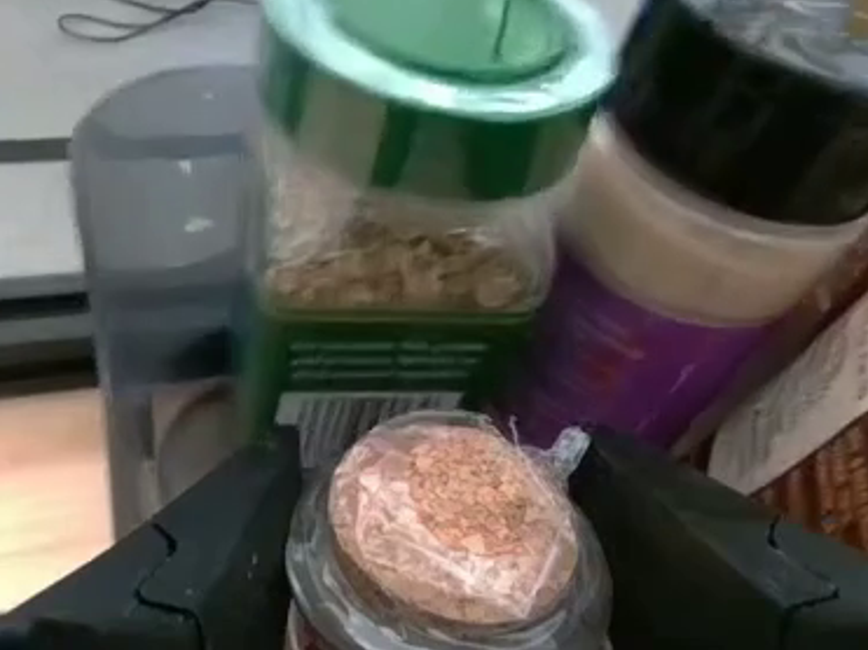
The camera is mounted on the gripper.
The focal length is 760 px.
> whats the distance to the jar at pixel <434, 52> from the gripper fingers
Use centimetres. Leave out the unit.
5.5
